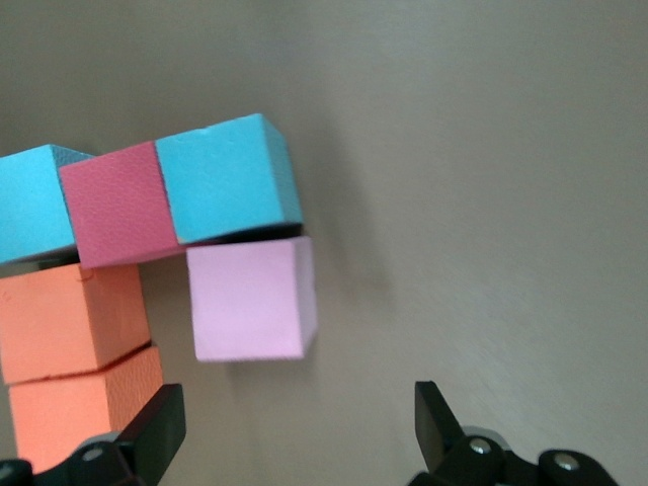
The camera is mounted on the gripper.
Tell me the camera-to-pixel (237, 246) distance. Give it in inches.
Around 8.2 inches.
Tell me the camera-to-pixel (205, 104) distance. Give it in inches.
Around 10.6 inches.
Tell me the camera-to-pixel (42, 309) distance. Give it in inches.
Around 8.8 inches.
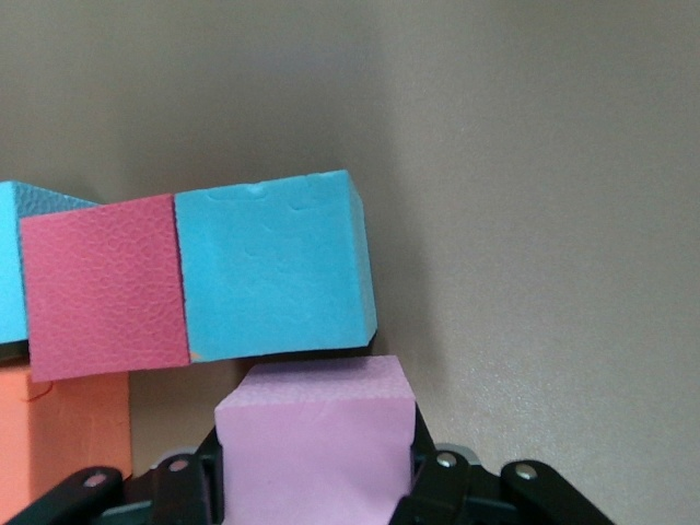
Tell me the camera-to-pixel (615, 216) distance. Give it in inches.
Around 7.2 inches.
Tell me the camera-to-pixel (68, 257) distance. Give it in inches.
Around 5.9 inches.
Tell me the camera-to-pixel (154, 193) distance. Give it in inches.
Around 8.3 inches.
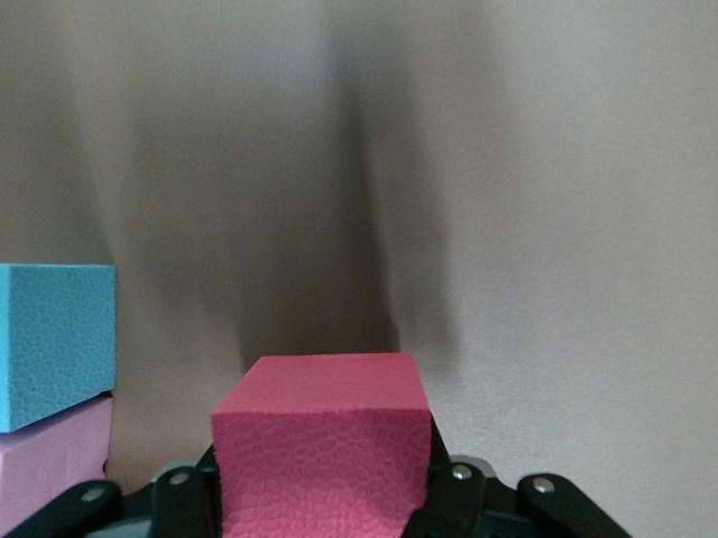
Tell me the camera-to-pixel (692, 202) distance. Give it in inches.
Around 7.5 inches.
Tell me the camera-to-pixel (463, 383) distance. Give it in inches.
Around 7.7 inches.
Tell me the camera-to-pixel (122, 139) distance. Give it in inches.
Around 8.3 inches.
